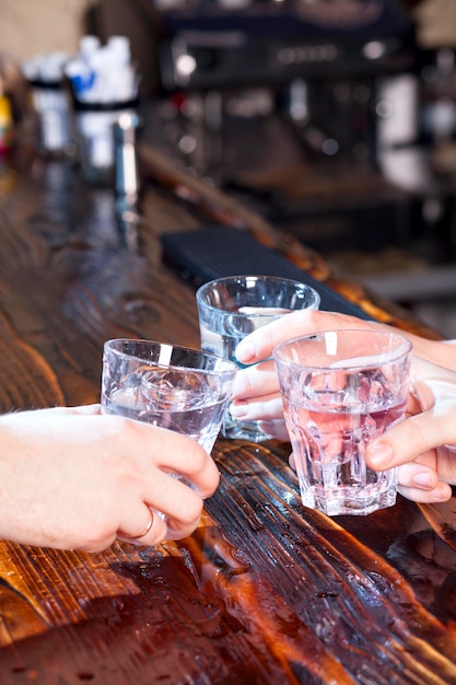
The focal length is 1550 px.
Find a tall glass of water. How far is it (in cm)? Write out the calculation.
Pixel: (242, 317)
Endpoints: (222, 433), (257, 276)
Size in pixels = sqrt((257 - 222)^2 + (433 - 276)^2) = 161 px
True size: about 9.5 cm
Distance = focal length * true size / size in pixels = 1550 * 9.5 / 161 = 91.5 cm
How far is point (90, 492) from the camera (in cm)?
71.9
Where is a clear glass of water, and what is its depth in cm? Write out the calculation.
Pixel: (343, 415)
Endpoints: (341, 513), (343, 332)
Size in pixels = sqrt((343 - 341)^2 + (513 - 332)^2) = 181 px
True size: about 9.0 cm
Distance = focal length * true size / size in pixels = 1550 * 9.0 / 181 = 77.1 cm
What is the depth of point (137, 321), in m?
1.071
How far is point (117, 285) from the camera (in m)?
1.175
